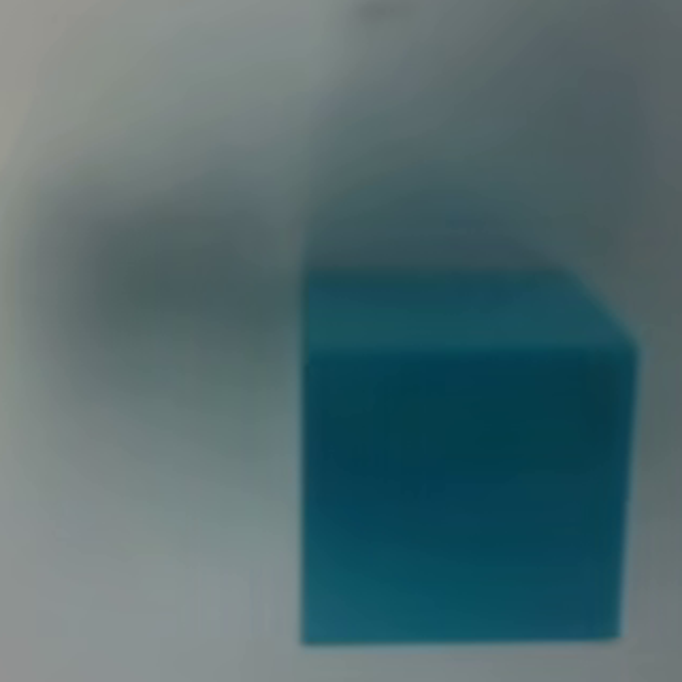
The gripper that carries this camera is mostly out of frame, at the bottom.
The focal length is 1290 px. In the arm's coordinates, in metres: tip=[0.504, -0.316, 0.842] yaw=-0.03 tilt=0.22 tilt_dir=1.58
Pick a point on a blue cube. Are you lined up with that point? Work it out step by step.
Blue cube: pixel (472, 395)
Spot straight below the gripper: (323, 502)
Gap right in the picture ~ 0.019 m
Gap up in the picture ~ 0.014 m
Picture right, in the arm's axes = (cos(yaw), sin(yaw)) = (cos(-0.03), sin(-0.03)) = (1.000, -0.030)
Picture up, in the arm's axes = (-sin(yaw), cos(yaw)) = (0.030, 1.000)
Move = gap right * picture right + gap up * picture up = 0.019 * (1.000, -0.030) + 0.014 * (0.030, 1.000) = (0.019, 0.013) m
Goal = tip + move = (0.504, -0.316) + (0.019, 0.013) = (0.523, -0.303) m
Length of the move = sqrt(0.019**2 + 0.013**2) = 0.023 m
Lined up (within 0.02 m)? 0.023 >= 0.02, so no
